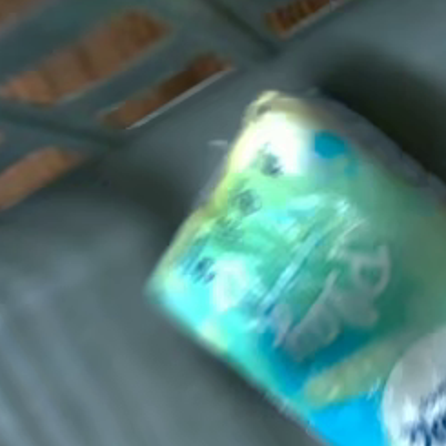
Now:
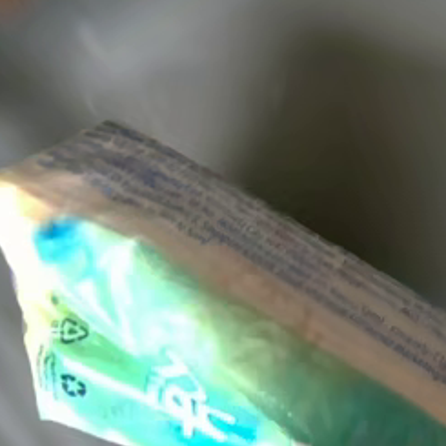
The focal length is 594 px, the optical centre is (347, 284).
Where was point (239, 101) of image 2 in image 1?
hidden
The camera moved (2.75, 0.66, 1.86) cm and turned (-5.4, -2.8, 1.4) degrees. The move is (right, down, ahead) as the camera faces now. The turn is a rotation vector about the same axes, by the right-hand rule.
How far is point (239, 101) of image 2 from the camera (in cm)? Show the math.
Match in image 1: hidden, so can't triangulate
Depth by eye ≈ 14.6 cm
